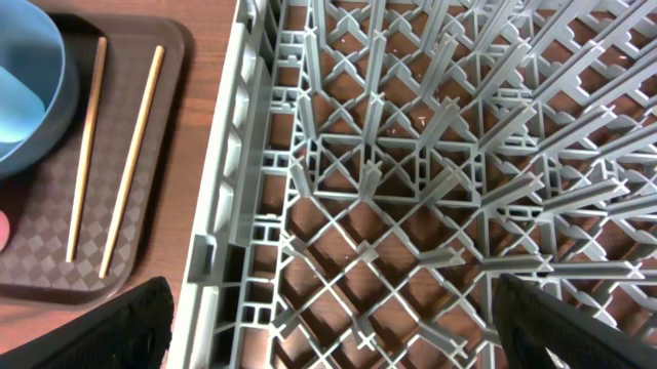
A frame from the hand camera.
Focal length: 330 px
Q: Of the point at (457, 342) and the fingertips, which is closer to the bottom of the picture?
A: the point at (457, 342)
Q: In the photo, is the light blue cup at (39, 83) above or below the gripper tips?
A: above
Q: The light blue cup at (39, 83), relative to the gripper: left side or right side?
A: left
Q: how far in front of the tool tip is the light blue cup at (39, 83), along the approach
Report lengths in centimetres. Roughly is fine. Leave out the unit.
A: 29
